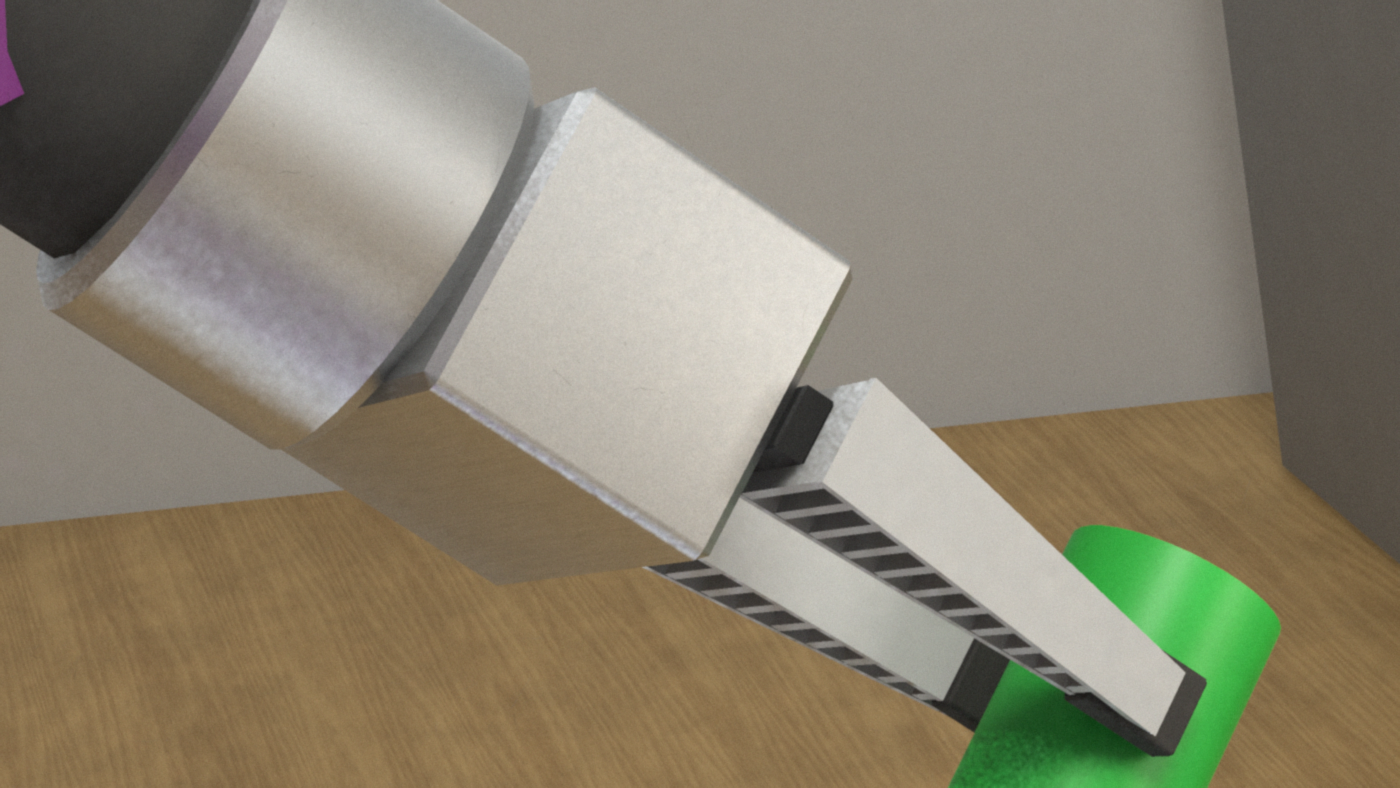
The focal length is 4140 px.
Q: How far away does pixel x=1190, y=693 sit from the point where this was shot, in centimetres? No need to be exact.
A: 68 cm
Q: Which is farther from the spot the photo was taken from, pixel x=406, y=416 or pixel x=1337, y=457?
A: Pixel x=1337, y=457
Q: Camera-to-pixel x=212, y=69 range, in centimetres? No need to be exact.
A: 62 cm
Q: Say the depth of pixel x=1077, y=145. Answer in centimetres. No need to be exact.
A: 291 cm
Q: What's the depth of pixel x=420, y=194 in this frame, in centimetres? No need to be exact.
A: 62 cm
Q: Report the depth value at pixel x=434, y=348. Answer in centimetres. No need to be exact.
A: 62 cm
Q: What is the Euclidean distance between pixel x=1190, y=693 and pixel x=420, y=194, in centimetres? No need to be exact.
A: 16 cm
